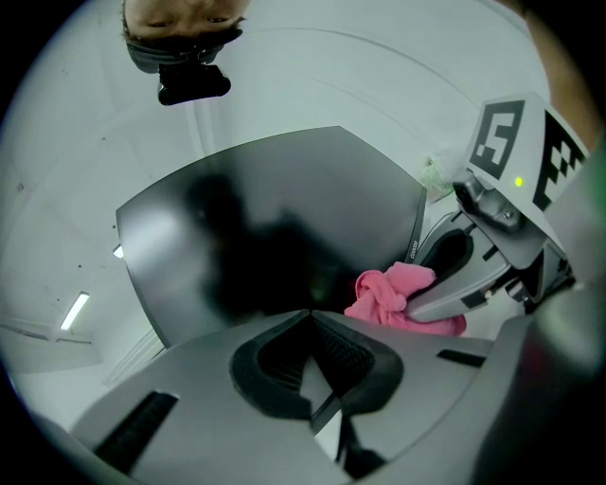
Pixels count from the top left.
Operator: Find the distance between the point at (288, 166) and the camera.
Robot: 22.3 cm
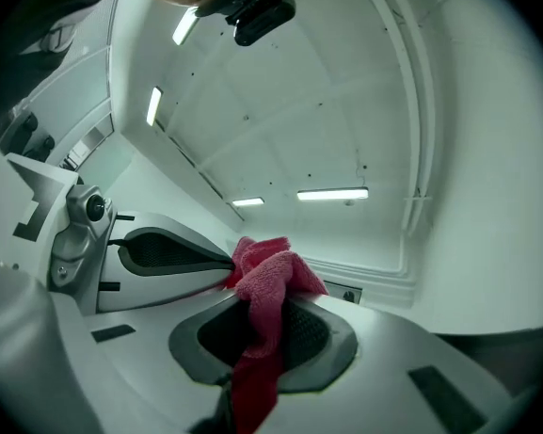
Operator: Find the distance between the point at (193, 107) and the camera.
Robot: 236.8 cm
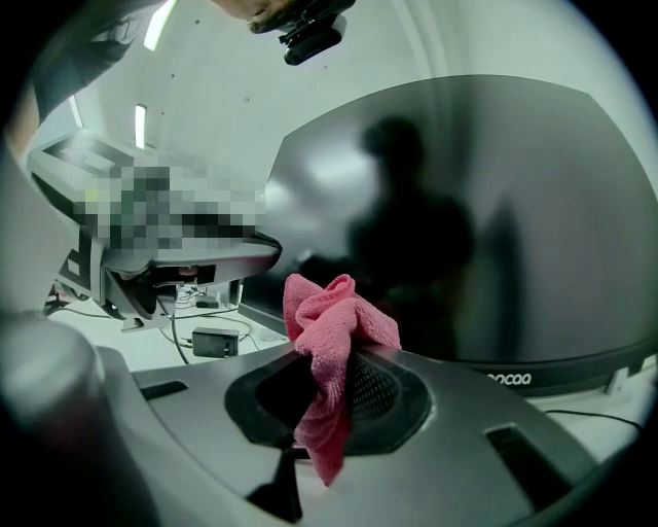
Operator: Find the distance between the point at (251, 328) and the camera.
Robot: 42.0 cm
